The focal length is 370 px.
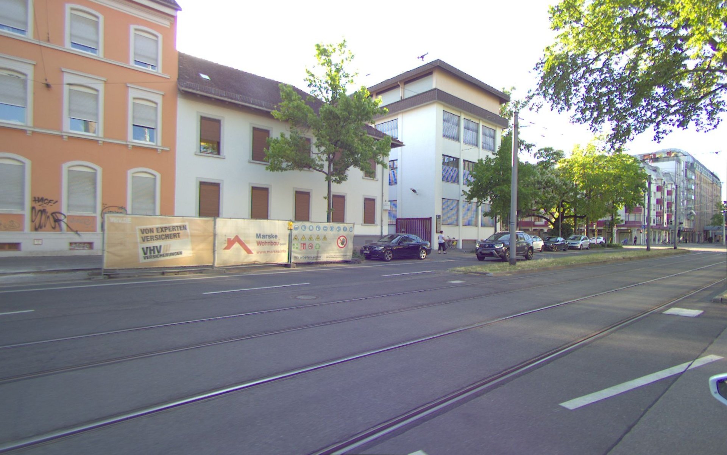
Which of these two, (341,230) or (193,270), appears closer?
(193,270)

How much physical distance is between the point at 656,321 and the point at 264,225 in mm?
12892

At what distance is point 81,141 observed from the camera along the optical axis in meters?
16.0

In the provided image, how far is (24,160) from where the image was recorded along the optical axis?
1477cm

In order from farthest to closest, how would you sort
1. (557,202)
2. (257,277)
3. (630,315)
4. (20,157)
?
(557,202) → (20,157) → (257,277) → (630,315)

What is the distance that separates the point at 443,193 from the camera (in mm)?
33152

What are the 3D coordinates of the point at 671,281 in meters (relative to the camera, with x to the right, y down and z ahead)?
(9.70, 1.56, 11.84)

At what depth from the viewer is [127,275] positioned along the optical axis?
11794 mm

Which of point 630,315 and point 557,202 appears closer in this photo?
point 630,315

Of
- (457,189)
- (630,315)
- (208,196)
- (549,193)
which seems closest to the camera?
(630,315)

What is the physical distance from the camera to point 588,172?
42569 mm

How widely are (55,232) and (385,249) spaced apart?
14.8 metres

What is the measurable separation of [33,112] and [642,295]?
2174 cm

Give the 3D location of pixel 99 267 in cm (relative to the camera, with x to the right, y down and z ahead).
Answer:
(-832, 113, 1164)

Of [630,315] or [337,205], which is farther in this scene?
[337,205]

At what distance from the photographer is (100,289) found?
890cm

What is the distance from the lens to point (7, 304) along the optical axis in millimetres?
7044

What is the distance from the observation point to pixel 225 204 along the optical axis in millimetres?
20114

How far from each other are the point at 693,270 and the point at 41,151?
2693cm

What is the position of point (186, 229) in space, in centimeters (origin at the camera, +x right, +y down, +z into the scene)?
(-630, -4, 1307)

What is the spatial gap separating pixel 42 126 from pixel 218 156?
7071 millimetres

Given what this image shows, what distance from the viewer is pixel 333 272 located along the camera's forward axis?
42.5ft

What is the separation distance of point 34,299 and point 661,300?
1345 centimetres
